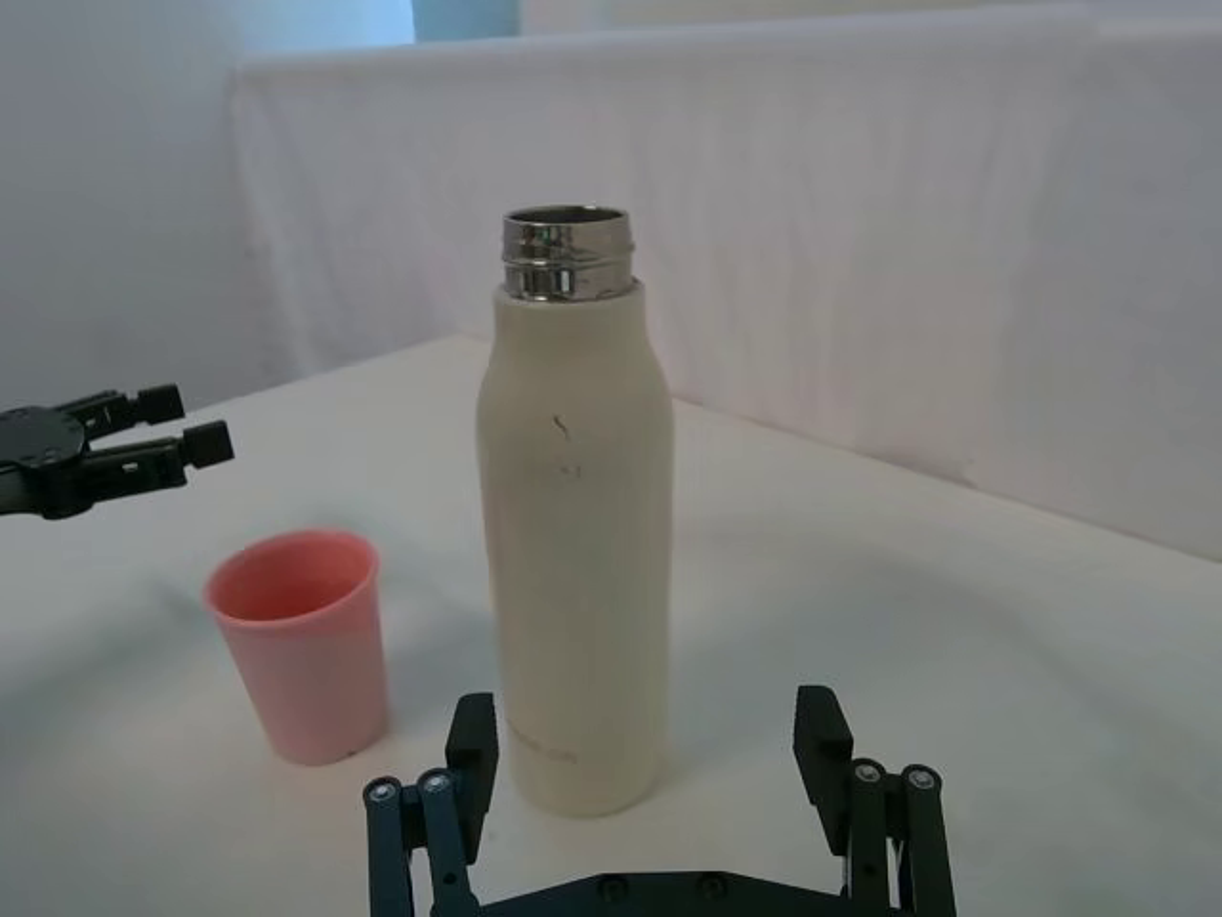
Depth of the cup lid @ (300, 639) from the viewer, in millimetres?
284 mm

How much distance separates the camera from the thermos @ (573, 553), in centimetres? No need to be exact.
24 cm

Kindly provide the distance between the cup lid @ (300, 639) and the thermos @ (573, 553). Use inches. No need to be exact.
5 in

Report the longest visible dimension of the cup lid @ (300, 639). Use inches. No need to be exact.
4 in

